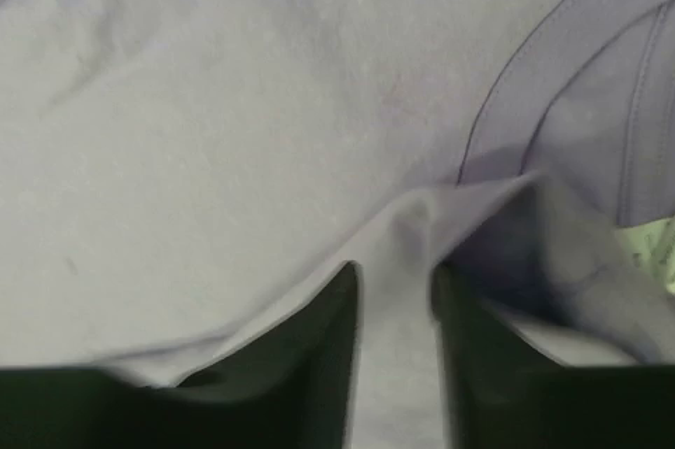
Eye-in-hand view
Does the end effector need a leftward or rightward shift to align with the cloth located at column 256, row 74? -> Left, no doubt.
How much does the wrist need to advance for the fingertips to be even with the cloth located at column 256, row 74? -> 0.100 meters.
